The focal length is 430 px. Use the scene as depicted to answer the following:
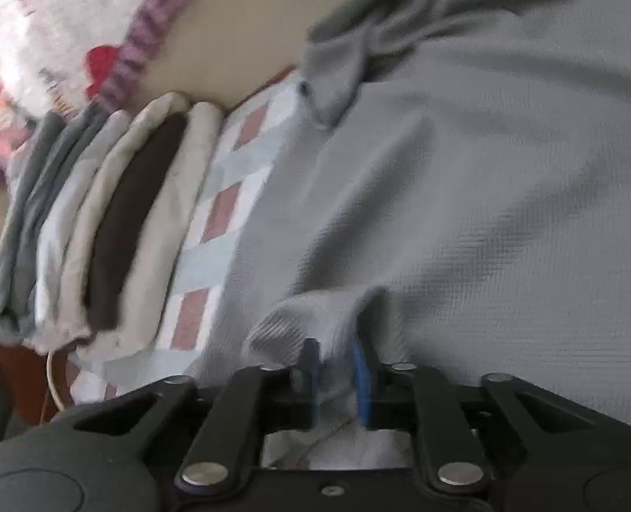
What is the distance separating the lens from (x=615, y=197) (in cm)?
15.1

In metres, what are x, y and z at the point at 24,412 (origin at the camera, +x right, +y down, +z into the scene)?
(-0.566, 0.300, 0.660)

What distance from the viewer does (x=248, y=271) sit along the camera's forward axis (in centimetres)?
33.7

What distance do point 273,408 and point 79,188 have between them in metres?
0.522

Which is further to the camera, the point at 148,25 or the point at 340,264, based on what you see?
the point at 148,25

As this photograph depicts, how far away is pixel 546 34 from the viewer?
0.668 feet

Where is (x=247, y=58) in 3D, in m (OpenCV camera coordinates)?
(-0.095, -0.273, 0.552)

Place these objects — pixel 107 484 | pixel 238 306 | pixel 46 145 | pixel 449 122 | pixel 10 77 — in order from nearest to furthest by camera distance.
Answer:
pixel 107 484 → pixel 449 122 → pixel 238 306 → pixel 46 145 → pixel 10 77

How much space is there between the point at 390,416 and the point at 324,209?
22.7 centimetres

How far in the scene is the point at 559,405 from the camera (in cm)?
7.7

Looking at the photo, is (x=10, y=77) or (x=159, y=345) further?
(x=10, y=77)

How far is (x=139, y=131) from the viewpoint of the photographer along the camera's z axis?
1.895 feet

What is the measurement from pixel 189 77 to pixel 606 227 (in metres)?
0.615

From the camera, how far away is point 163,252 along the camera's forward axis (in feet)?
1.791

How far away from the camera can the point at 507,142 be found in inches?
8.20

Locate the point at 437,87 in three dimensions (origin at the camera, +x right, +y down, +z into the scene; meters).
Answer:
(0.081, -0.112, 0.265)

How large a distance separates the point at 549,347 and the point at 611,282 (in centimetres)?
3.7

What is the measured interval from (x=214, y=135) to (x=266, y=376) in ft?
1.965

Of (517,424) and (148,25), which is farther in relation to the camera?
(148,25)

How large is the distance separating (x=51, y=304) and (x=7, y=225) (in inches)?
5.19

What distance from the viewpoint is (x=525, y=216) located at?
0.609ft

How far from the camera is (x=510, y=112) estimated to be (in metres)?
0.212

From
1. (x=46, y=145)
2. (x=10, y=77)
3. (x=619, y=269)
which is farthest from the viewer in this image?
(x=10, y=77)
